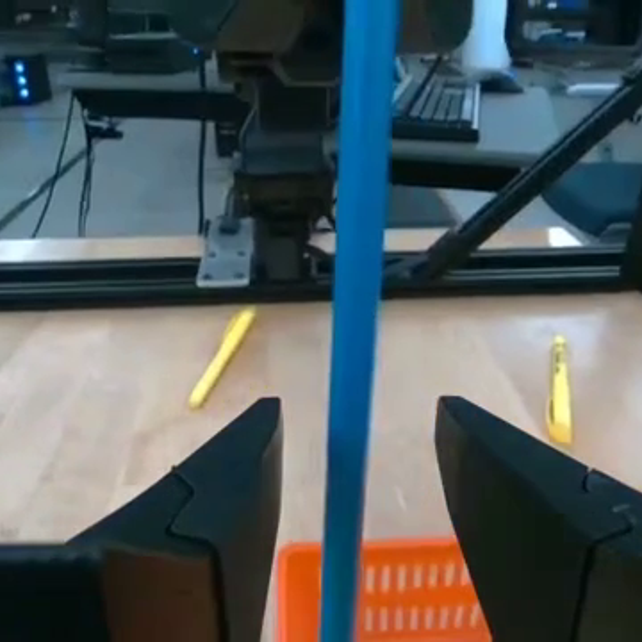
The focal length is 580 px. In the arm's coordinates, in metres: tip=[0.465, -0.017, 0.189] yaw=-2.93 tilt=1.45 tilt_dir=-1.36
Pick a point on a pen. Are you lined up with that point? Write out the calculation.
Pen: at (222, 359)
Going straight down, the gripper lands at: (364, 426)
Gap right in the picture ≈ -0.084 m
Gap up in the picture ≈ 0.313 m
Picture right, in the arm's axes = (cos(yaw), sin(yaw)) = (cos(-2.93), sin(-2.93)) = (-0.978, -0.210)
Picture up, in the arm's axes = (-sin(yaw), cos(yaw)) = (0.210, -0.978)
Move = gap right * picture right + gap up * picture up = -0.084 * (-0.978, -0.210) + 0.313 * (0.210, -0.978) = (0.148, -0.288) m
Target = tip + move = (0.465, -0.017) + (0.148, -0.288) = (0.613, -0.305) m
Length of the move = sqrt(0.148^2 + (-0.288)^2) = 0.324 m
Lined up (within 0.02 m)? 0.324 >= 0.02, so no
